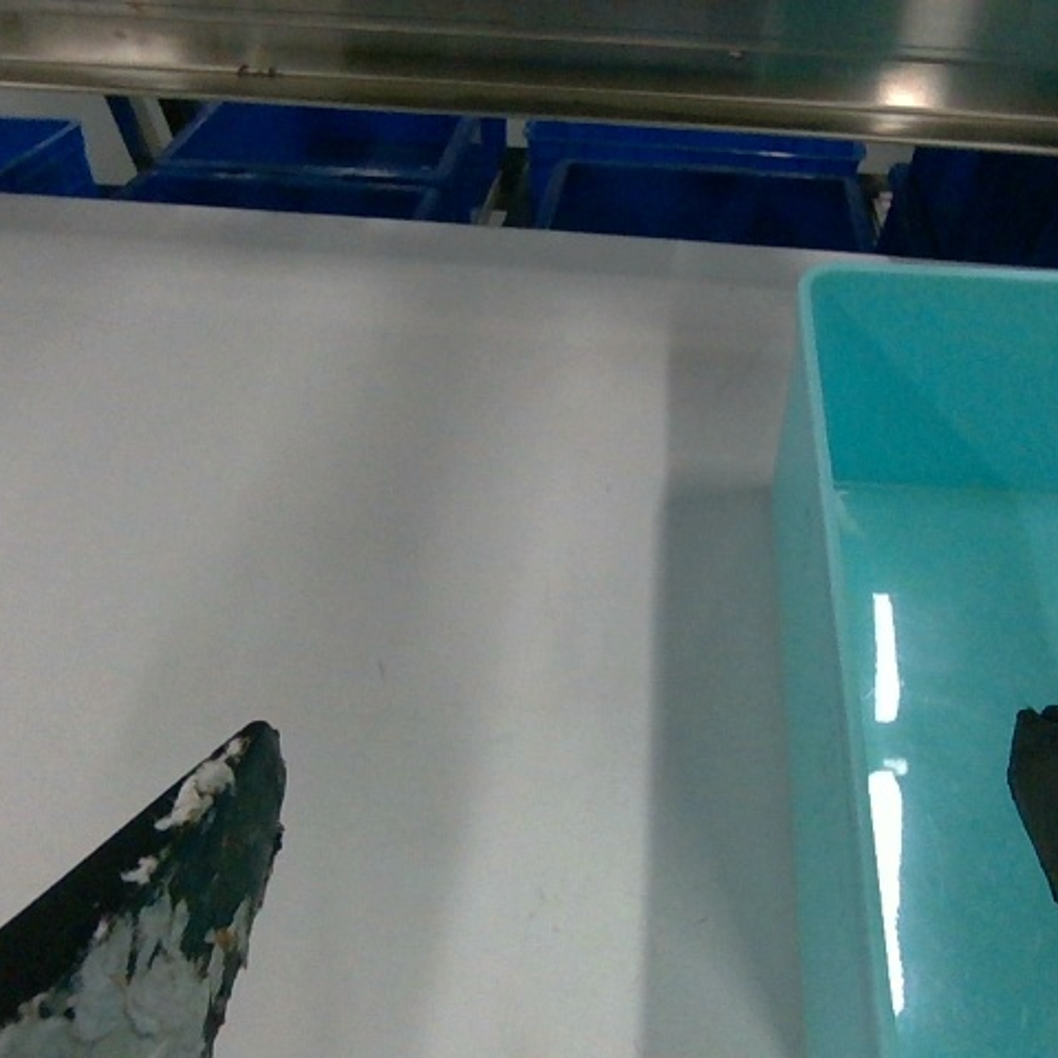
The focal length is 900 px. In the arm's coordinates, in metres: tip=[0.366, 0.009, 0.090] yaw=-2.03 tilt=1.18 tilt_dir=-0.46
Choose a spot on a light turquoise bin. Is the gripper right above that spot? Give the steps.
Light turquoise bin: pixel (1023, 472)
Spot straight below the gripper: (621, 1026)
Gap right in the image ≈ 0.165 m
Gap up in the image ≈ 0.184 m
Image right, in the arm's axes = (cos(yaw), sin(yaw)) = (cos(-2.03), sin(-2.03)) = (-0.443, -0.896)
Image up, in the arm's axes = (-sin(yaw), cos(yaw)) = (0.896, -0.443)
Move = gap right × image right + gap up × image up = 0.165 × (-0.443, -0.896) + 0.184 × (0.896, -0.443) = (0.092, -0.229) m
Target = tip + move = (0.366, 0.009) + (0.092, -0.229) = (0.458, -0.220) m
Distance to move = √(0.092² + (-0.229)²) = 0.247 m
Lined up (within 0.02 m)? 0.247 ≥ 0.02, so no
